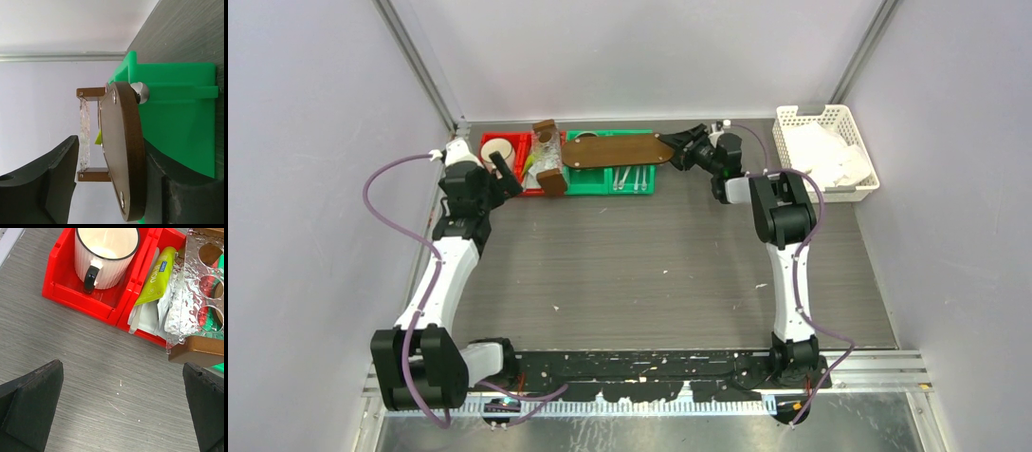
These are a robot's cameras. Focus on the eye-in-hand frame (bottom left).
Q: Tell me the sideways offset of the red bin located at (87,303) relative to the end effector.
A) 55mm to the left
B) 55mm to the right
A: A
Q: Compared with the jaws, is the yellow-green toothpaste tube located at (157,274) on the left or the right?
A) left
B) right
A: B
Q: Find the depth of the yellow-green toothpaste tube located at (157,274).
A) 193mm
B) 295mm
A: B
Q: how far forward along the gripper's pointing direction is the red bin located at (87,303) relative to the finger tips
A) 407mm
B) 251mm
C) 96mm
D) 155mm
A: D
